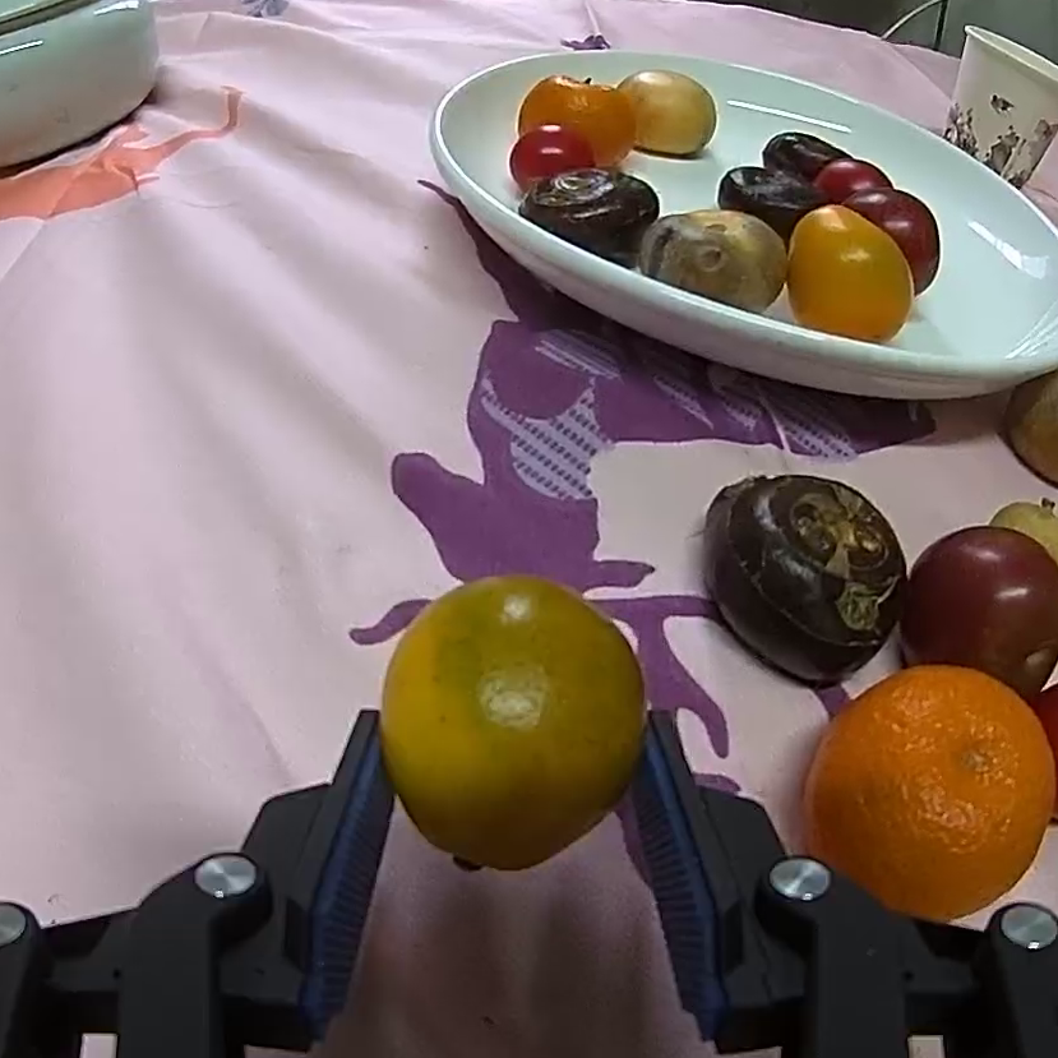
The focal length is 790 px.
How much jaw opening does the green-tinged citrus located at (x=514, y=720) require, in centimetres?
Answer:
3.6 cm
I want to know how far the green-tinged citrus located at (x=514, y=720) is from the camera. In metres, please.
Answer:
0.097 m
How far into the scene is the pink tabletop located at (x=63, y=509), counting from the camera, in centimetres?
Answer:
16.7 cm
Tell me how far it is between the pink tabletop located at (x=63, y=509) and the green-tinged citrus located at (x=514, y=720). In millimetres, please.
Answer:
131 mm
